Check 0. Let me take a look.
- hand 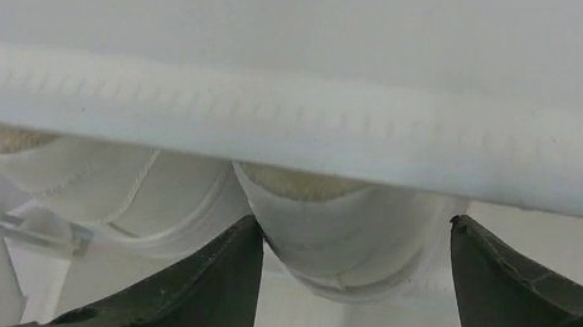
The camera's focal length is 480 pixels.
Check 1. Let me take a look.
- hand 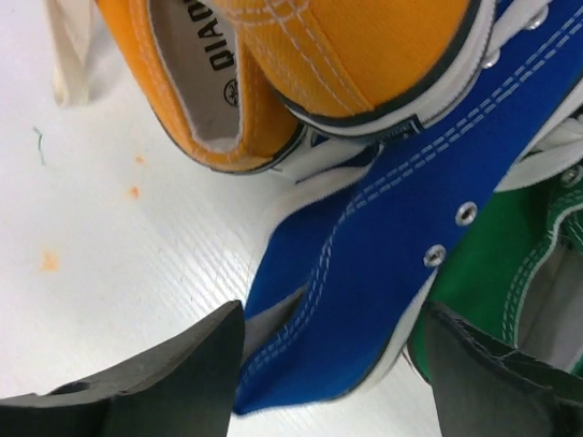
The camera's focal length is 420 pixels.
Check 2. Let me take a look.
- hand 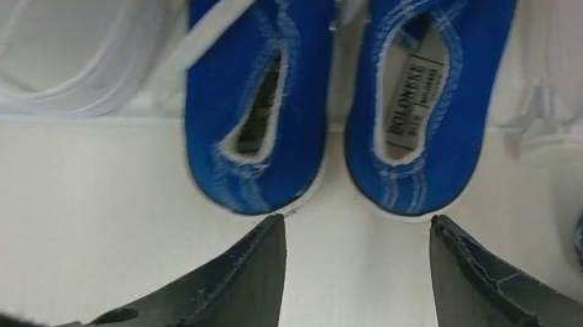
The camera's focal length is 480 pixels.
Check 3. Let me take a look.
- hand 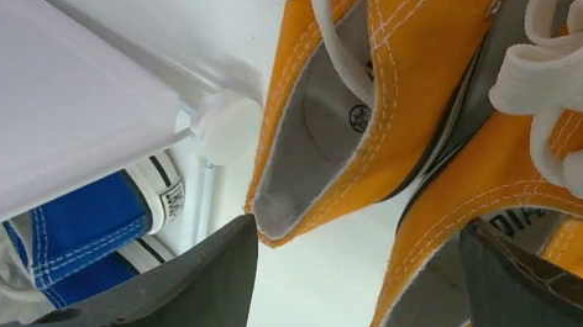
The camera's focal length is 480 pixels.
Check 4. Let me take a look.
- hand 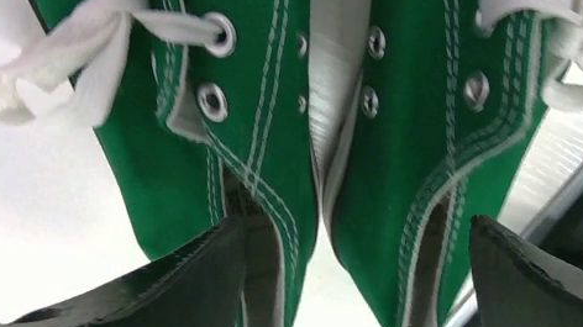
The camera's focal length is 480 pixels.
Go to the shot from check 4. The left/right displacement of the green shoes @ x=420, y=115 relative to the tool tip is 18 mm to the right.
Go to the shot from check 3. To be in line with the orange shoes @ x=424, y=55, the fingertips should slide 17 mm to the right.
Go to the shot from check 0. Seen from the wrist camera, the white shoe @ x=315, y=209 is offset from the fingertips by 8 mm to the left.
